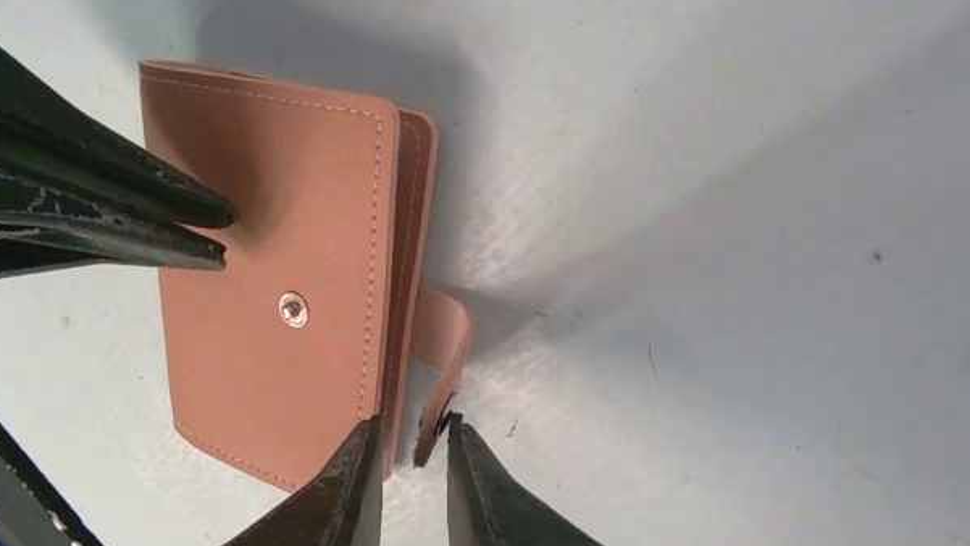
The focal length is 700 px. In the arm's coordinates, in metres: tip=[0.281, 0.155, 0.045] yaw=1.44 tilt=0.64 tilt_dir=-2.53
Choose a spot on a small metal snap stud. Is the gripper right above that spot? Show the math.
Small metal snap stud: pixel (292, 307)
Where the gripper would land: (468, 376)
Offset right in the image ≈ -0.040 m
Offset up in the image ≈ 0.018 m
Image right, in the arm's axes = (cos(yaw), sin(yaw)) = (cos(1.44), sin(1.44)) = (0.130, 0.991)
Image up, in the arm's axes = (-sin(yaw), cos(yaw)) = (-0.991, 0.130)
Move = offset right * image right + offset up * image up = -0.040 * (0.130, 0.991) + 0.018 * (-0.991, 0.130) = (-0.023, -0.037) m
Goal = tip + move = (0.281, 0.155) + (-0.023, -0.037) = (0.258, 0.118) m
Distance to move = sqrt((-0.023)^2 + (-0.037)^2) = 0.044 m
Lined up (within 0.02 m)? 0.044 >= 0.02, so no
